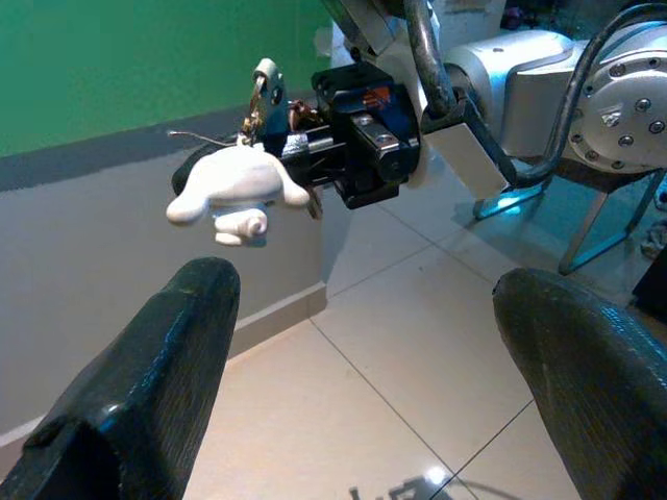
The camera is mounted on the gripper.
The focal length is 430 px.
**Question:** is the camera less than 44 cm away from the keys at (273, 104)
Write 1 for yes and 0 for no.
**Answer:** 1

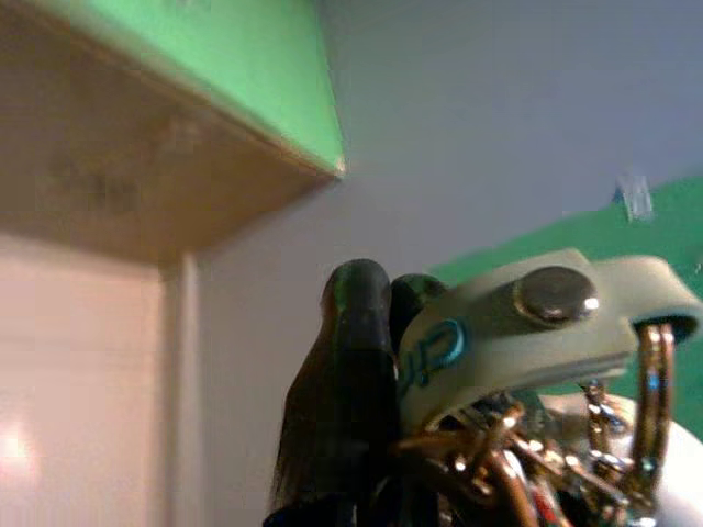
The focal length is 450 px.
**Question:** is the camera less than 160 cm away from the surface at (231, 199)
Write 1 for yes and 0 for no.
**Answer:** 1

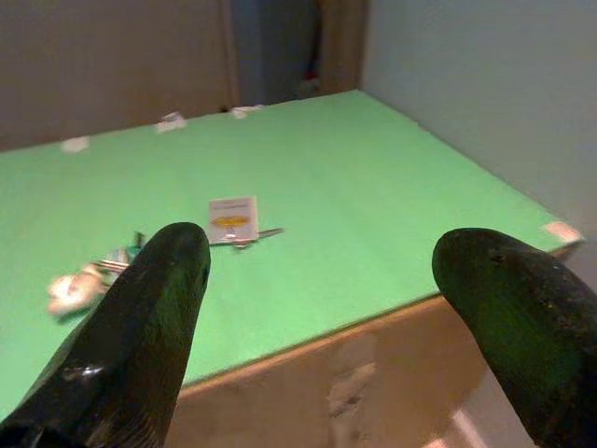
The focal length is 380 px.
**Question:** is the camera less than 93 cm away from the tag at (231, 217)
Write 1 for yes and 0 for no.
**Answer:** 1

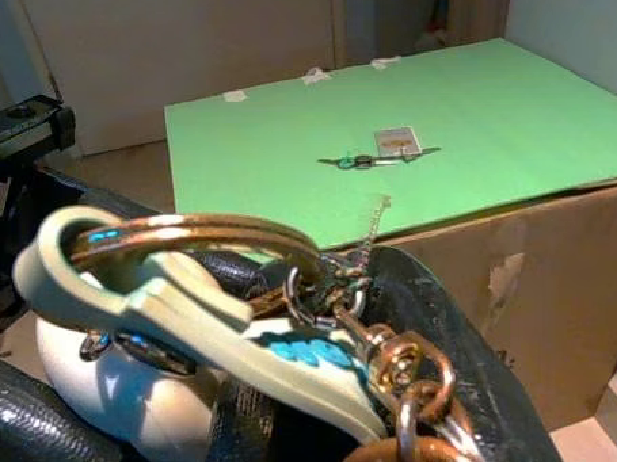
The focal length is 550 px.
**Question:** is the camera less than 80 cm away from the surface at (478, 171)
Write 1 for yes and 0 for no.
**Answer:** 1

